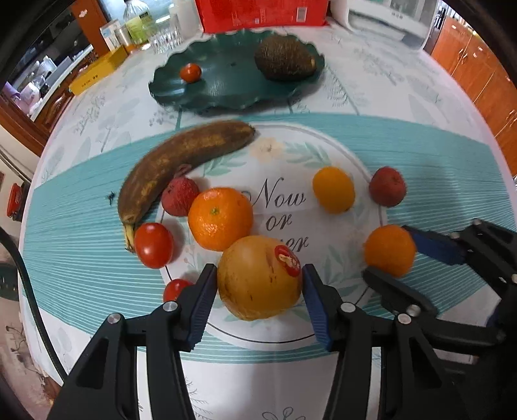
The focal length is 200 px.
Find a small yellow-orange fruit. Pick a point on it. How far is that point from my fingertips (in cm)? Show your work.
Where the fingertips would meet: pixel (256, 270), depth ≈ 13.1 cm
Small yellow-orange fruit: pixel (332, 189), depth ≈ 13.3 cm
Forward = object depth − fingertip depth = 13.3 − 13.1 = 0.2 cm
Right of the fingertips ≈ 5.4 cm
Down from the fingertips ≈ -5.6 cm
Total distance = √(forward² + right² + down²) = √(0.2² + 5.4² + (-5.6)²) = 7.8 cm
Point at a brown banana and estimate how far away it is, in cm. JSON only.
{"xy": [181, 158], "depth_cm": 15.1}
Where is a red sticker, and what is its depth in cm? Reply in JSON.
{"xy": [288, 260], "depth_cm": 10.4}
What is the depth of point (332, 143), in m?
0.174
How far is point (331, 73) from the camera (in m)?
0.213
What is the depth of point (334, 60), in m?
0.226
